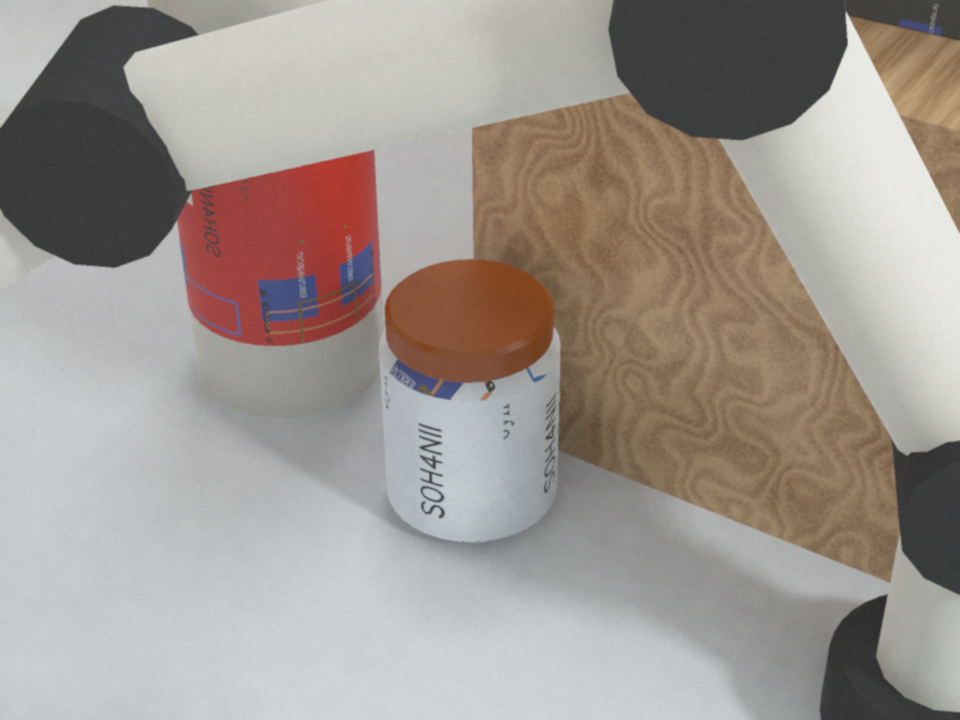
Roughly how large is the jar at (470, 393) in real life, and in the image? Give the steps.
Actual size ≈ 11.4 cm
Edge pixels: (470, 259), (470, 542)
Size in the image = 542 − 259 = 283 px
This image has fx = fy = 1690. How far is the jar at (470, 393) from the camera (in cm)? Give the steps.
Distance from the camera = focal length × actual size ÷ size in the image = 1690 × 11.4 ÷ 283 = 68.1 cm
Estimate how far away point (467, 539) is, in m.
0.69
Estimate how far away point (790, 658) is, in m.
0.64
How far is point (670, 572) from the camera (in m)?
0.68
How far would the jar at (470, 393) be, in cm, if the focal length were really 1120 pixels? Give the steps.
Distance from the camera = focal length × actual size ÷ size in the image = 1120 × 11.4 ÷ 283 = 45.1 cm
